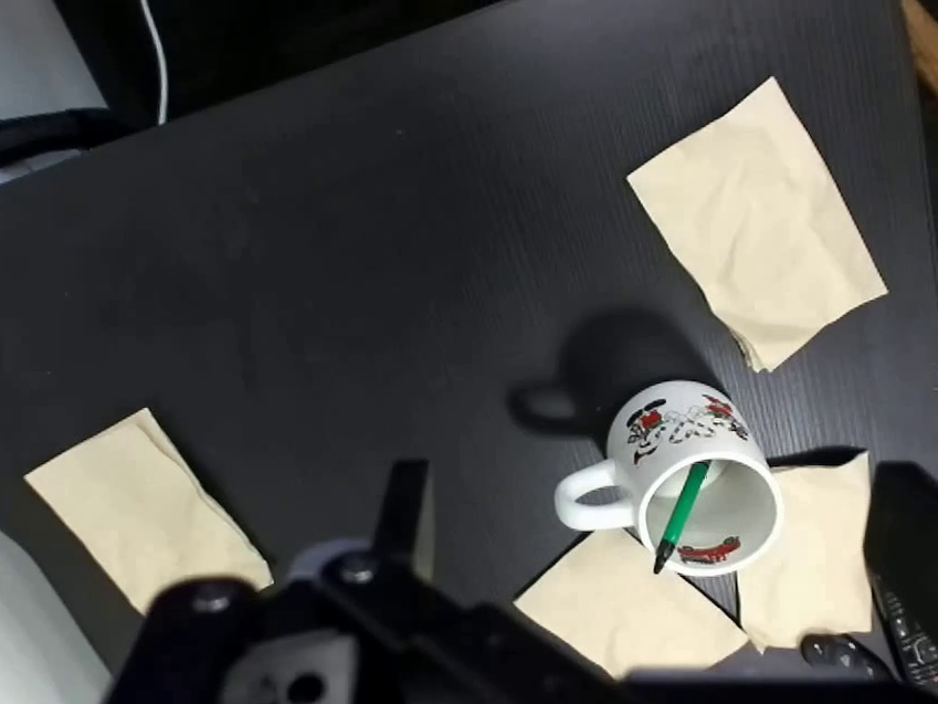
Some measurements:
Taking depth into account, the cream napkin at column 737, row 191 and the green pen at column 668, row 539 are 8.9 in apart.
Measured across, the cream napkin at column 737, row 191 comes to 4.1 in.
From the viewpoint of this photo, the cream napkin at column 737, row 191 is 20.4 in away.
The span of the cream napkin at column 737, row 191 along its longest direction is 6.3 in.
